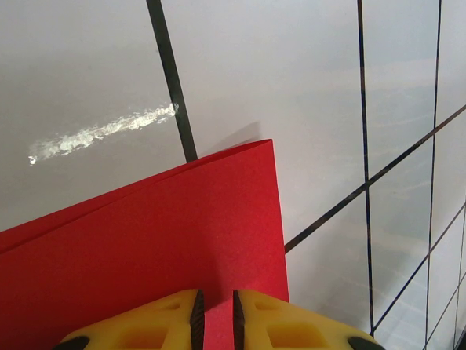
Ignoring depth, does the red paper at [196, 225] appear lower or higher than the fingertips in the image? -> higher
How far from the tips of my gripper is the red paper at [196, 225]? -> 2.6 centimeters
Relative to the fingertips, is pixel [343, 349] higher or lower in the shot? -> lower
